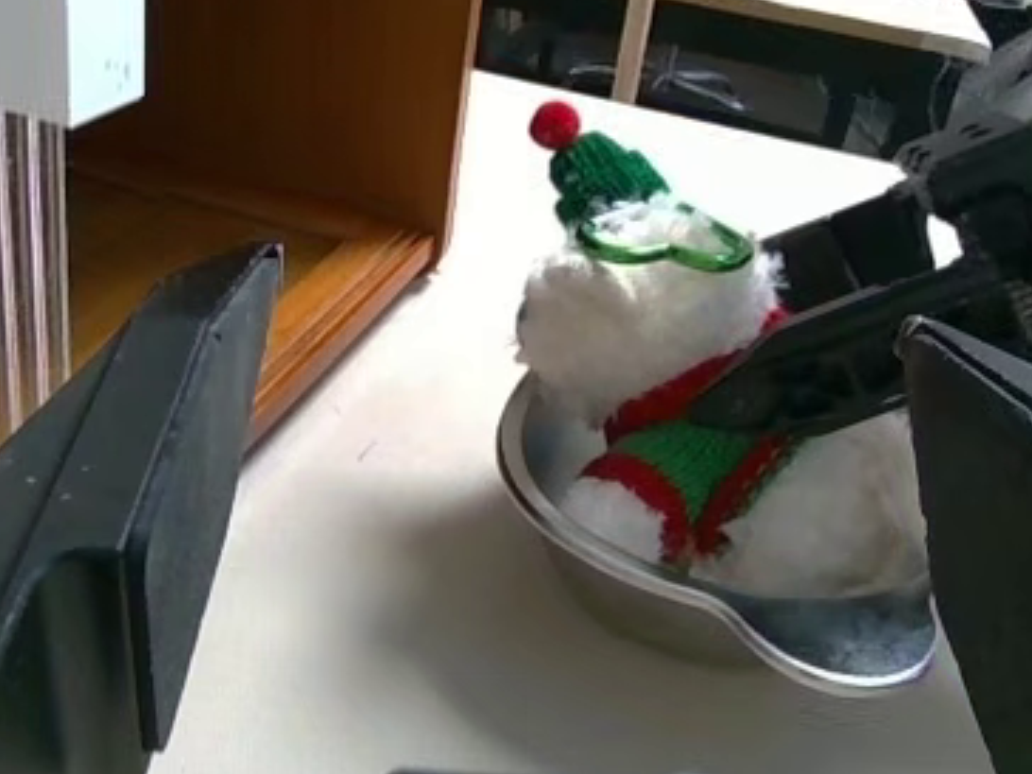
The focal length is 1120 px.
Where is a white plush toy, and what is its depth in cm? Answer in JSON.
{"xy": [656, 290], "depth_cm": 25.9}
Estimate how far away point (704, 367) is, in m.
0.265
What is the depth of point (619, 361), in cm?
27.0
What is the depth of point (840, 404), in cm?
25.3
